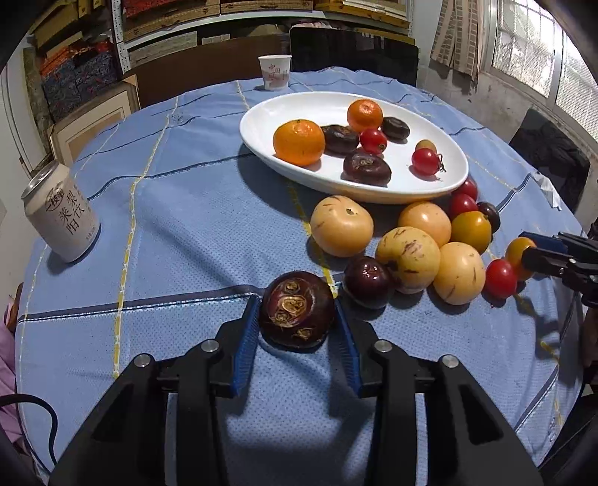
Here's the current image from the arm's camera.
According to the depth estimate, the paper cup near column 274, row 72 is 385 mm from the camera.
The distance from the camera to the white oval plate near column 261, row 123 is 234 mm.
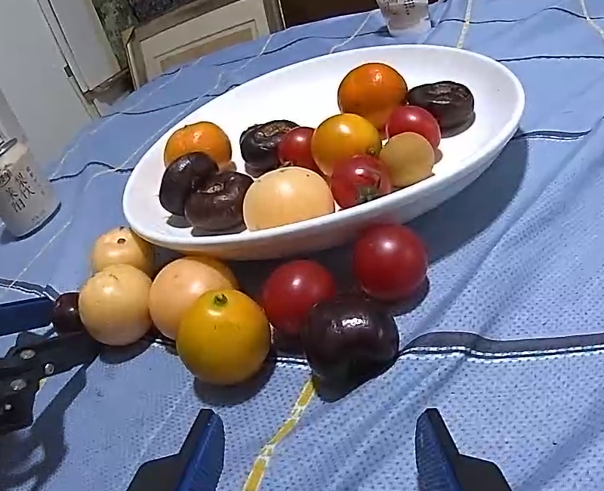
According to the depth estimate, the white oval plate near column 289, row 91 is 380 mm from the camera.
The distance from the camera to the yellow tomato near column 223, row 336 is 164 mm.
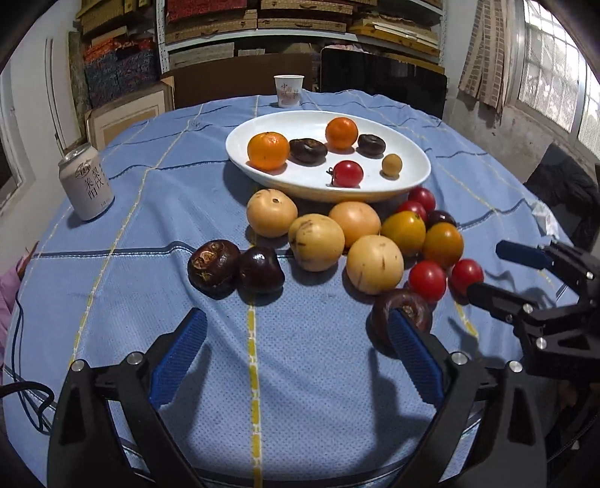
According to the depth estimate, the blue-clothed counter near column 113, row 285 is 151 mm from the camera.
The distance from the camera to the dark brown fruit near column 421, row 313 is 125 mm.
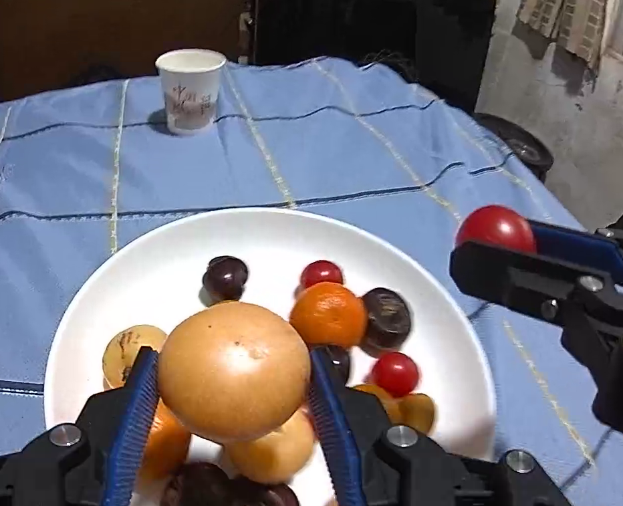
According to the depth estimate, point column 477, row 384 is 234 mm from the camera.
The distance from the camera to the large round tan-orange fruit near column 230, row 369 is 98 mm.
